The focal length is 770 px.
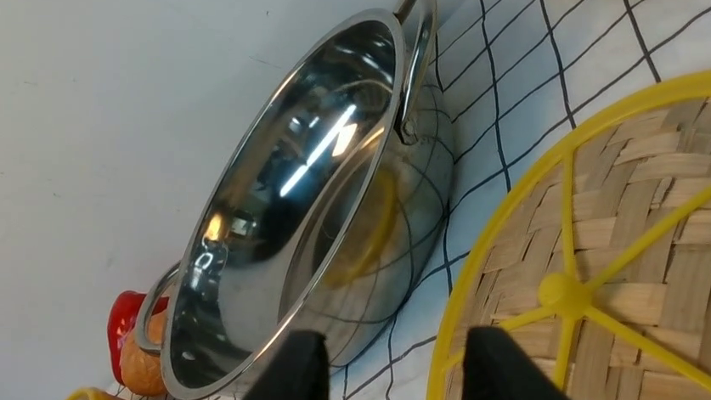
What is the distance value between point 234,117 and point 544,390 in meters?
0.573

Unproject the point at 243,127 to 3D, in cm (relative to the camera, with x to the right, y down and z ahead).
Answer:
(-9.5, -6.1, 65.4)

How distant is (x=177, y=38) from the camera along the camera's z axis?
23.33 inches

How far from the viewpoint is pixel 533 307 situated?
12.42 inches

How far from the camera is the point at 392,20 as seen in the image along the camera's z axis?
1.524 feet

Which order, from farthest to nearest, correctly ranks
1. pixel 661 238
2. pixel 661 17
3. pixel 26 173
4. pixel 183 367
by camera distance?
pixel 26 173, pixel 183 367, pixel 661 17, pixel 661 238

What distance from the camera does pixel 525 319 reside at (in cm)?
31.5

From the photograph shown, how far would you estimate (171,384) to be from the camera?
0.502 m

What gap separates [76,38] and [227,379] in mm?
306

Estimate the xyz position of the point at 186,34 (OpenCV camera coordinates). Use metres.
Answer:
(-0.129, -0.127, 0.590)

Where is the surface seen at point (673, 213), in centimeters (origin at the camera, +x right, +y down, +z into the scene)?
(11.6, 0.5, 28.0)

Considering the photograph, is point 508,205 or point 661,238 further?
point 508,205

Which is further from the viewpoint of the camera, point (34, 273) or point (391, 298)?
point (34, 273)

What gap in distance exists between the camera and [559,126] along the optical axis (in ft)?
1.293

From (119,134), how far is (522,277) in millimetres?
429

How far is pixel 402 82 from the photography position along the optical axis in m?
0.409

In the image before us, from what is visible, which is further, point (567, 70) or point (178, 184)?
point (178, 184)

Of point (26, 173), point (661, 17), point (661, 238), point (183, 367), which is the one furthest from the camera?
point (26, 173)

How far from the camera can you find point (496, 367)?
0.100 metres

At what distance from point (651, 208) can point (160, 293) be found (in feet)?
1.383

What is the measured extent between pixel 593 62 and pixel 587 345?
0.569 ft

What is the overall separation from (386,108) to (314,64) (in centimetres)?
6.5

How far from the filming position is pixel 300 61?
1.852ft
